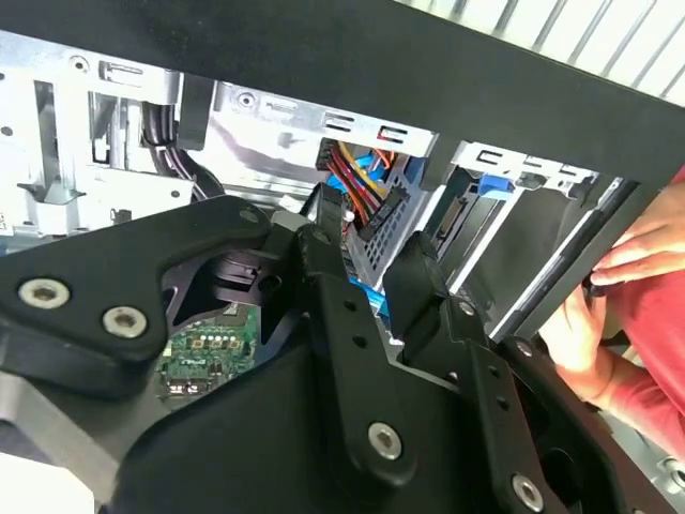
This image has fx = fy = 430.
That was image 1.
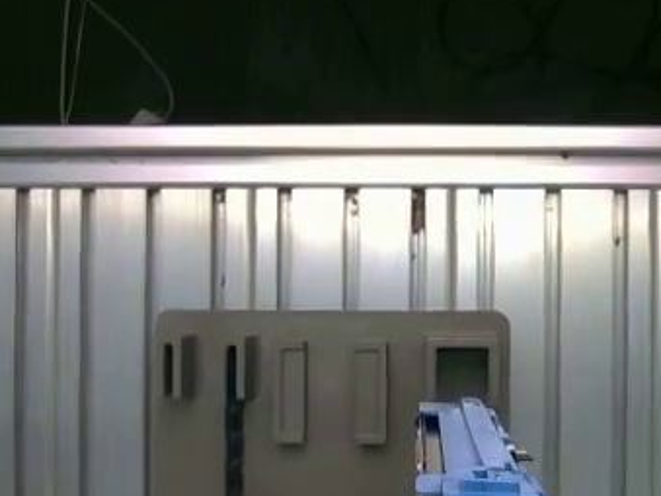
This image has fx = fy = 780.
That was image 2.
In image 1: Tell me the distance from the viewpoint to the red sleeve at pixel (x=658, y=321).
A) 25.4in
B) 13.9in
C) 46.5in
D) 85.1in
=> A
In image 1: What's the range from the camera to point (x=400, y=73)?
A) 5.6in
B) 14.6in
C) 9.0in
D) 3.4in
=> A
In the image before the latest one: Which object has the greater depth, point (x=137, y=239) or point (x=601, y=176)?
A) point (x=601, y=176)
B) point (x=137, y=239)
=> A
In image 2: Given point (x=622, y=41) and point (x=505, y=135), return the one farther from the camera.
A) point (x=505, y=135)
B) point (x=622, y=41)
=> B
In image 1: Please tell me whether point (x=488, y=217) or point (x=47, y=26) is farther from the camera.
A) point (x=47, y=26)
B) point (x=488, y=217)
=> B
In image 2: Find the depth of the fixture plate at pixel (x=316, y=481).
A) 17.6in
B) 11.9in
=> A
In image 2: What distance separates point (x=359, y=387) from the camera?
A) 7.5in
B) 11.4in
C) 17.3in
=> C
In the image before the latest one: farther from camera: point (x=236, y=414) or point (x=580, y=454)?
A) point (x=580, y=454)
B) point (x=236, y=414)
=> A
